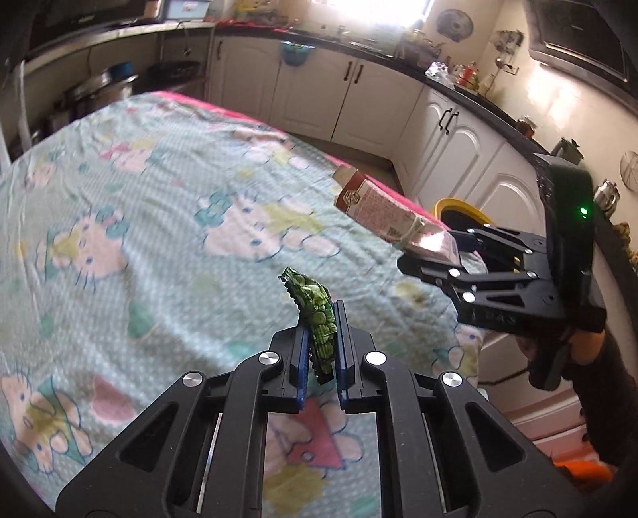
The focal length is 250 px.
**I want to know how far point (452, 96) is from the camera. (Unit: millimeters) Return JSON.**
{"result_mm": 799}

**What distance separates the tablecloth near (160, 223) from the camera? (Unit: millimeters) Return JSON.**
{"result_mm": 190}

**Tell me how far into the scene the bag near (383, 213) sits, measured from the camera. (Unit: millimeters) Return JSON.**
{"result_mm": 185}

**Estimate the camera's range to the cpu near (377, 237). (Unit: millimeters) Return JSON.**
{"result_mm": null}

